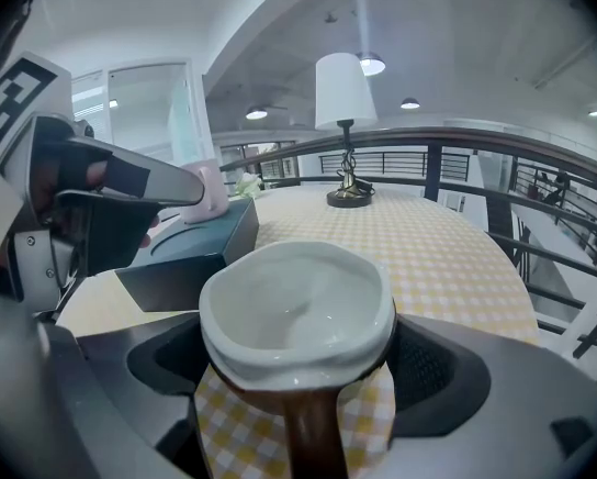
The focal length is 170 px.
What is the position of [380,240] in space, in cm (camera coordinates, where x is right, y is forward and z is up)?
(13.1, 24.8, -0.1)

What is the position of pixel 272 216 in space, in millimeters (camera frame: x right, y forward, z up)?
(-66, 414, 57)

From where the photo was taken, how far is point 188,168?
0.192 meters

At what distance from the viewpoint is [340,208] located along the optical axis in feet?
1.350

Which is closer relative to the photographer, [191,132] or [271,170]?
[191,132]

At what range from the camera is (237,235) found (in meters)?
0.192

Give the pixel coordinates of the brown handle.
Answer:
(308, 442)

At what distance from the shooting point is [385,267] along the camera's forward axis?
188 mm

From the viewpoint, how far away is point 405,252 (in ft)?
0.686

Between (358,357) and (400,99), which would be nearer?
(358,357)

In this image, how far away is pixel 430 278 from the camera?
15.8 cm

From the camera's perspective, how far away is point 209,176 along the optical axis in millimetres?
194

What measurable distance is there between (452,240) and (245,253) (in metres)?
0.325

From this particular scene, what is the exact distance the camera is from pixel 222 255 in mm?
139

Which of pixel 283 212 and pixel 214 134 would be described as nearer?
pixel 283 212

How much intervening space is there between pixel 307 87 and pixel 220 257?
18.063 feet

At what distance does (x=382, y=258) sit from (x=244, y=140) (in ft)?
17.576

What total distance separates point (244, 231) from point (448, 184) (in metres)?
0.784
